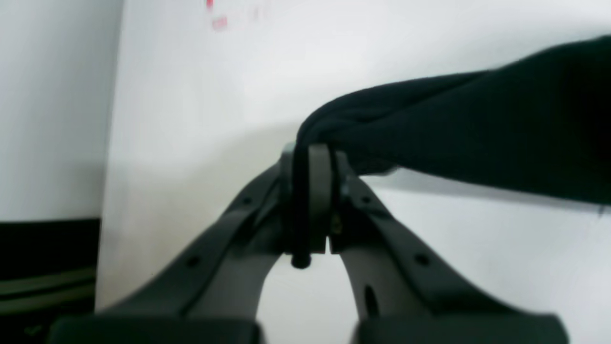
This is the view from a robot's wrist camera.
> The surface at (328,35) is further than the surface at (559,40) by how much? Report lengths in metres. Round it.
0.07 m
> The surface at (202,30) is further than the surface at (223,240) by how much? Report lengths in metres. Round it.
0.22 m
> The surface at (294,23) is further than the surface at (492,251) by how much? Report lengths in metres. Round it.
0.08 m
> distance camera the surface at (290,89)
Report lengths in metres. Round it.
0.23 m
> How far is the surface at (559,40) located from the surface at (202,30)? Report lengths in metres. Round it.
0.31 m
> Could you work out the distance between the surface at (223,240) and the surface at (290,89)? Report lengths in metres. Round it.
0.19 m
